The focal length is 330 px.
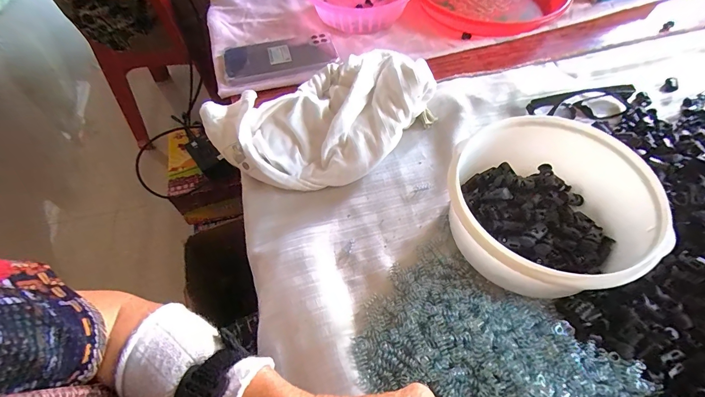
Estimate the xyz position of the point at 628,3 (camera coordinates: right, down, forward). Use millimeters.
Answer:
(461, -326, 557)

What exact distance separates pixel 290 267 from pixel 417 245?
5.01 inches

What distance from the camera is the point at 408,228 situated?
1.147ft

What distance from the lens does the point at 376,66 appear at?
0.411m

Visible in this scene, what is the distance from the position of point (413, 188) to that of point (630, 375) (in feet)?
0.780

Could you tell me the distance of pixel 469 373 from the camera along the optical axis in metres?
0.259

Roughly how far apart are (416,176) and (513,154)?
0.341 feet

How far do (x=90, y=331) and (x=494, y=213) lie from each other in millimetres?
332

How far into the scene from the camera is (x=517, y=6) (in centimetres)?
55.1

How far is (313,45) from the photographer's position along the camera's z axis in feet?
1.744

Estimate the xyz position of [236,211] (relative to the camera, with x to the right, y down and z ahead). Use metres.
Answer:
(-0.283, 0.032, 0.816)

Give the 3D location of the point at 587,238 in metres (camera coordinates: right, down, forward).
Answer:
(0.208, 0.036, 0.296)

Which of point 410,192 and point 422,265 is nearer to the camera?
point 422,265

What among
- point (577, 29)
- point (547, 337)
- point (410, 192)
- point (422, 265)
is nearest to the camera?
point (547, 337)

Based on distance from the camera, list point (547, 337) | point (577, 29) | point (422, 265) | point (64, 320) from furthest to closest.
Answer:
point (577, 29) > point (422, 265) > point (547, 337) > point (64, 320)

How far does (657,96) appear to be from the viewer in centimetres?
43.8

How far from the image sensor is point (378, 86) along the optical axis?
0.392m

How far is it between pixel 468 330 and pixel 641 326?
5.08 inches

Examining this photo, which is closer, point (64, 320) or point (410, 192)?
point (64, 320)

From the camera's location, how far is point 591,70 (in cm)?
46.9

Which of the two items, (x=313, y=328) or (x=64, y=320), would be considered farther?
(x=313, y=328)

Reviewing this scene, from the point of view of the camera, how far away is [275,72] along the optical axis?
0.505 m

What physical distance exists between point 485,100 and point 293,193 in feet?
0.874
